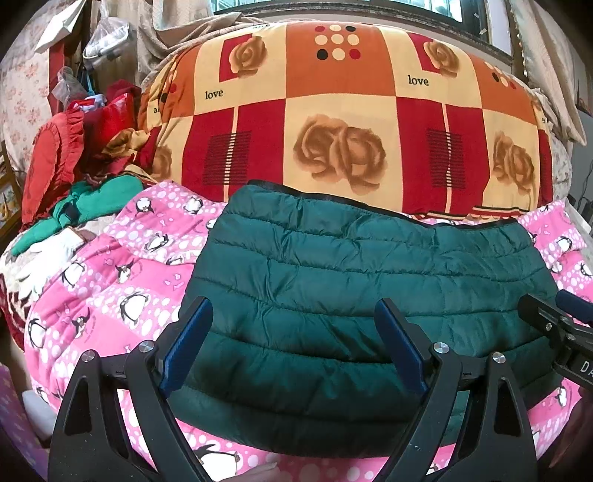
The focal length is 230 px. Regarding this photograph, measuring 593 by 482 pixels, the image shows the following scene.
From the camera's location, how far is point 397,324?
0.291 ft

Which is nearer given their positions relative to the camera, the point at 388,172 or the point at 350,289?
the point at 350,289

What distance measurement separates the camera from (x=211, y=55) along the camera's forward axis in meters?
0.442

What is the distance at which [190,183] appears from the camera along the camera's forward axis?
517 mm

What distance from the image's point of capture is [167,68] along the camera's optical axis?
47.3cm

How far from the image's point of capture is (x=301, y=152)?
0.470 meters

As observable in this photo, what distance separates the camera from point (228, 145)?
1.653ft

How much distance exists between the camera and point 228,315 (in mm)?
165

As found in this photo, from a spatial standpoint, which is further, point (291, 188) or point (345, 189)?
point (345, 189)

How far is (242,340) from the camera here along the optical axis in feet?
0.498

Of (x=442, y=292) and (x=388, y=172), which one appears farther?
(x=388, y=172)

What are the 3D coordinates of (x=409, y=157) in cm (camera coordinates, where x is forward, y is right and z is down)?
(43.1, 25.3, -18.9)

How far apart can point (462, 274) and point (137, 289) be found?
0.414 metres

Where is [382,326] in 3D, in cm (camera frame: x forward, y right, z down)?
(10.3, 4.4, 4.2)

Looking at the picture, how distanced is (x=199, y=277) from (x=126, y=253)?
0.278m

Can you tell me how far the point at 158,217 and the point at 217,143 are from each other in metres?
0.232

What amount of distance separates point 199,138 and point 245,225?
0.428 m

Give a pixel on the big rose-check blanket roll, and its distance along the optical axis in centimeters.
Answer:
(333, 111), 44.1 centimeters
